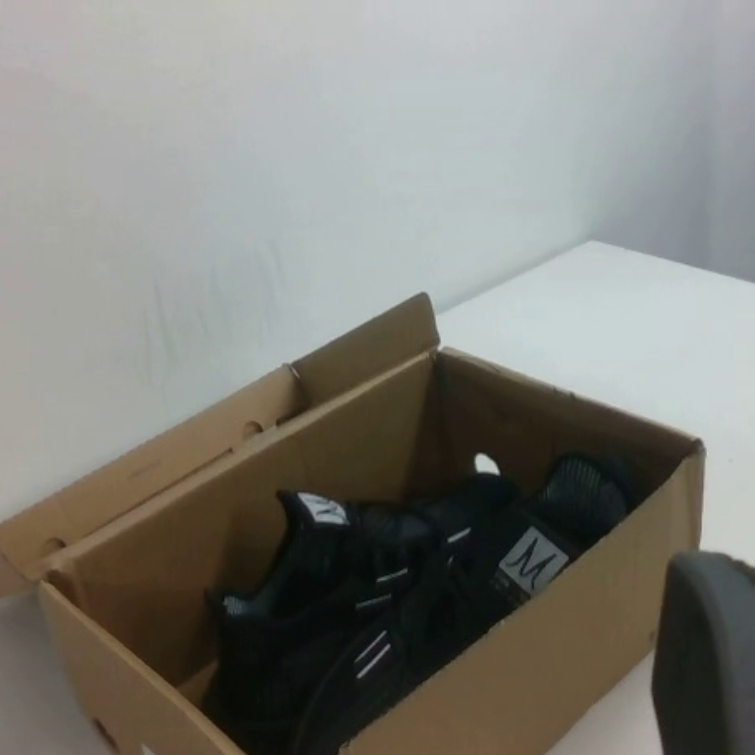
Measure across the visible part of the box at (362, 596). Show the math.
Actual span ≈ 36.5 cm
Opposite edges: (104, 739), (666, 428)
Span in the image = sqrt((666 - 104)^2 + (739 - 428)^2) = 642 px
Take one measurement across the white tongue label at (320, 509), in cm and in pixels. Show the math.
Actual span ≈ 2.6 cm
Opposite edges: (305, 504), (346, 518)
Span in the image = sqrt((346 - 305)^2 + (518 - 504)^2) = 43 px
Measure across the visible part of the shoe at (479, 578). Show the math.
Actual span ≈ 23.2 cm
Opposite edges: (299, 722), (619, 467)
Span in the image = sqrt((619 - 299)^2 + (722 - 467)^2) = 409 px
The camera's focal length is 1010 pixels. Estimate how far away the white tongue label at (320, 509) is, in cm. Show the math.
Distance = focal length * actual span / span in the image = 1010 * 2.6 / 43 = 61.1 cm
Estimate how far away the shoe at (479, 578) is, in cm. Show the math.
Distance = focal length * actual span / span in the image = 1010 * 23.2 / 409 = 57.3 cm
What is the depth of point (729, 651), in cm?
8.7
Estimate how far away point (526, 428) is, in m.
0.669
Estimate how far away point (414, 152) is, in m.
0.952
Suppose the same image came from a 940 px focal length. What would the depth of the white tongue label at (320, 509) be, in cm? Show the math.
Distance = focal length * actual span / span in the image = 940 * 2.6 / 43 = 56.8 cm
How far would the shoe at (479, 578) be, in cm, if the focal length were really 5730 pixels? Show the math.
Distance = focal length * actual span / span in the image = 5730 * 23.2 / 409 = 325.0 cm
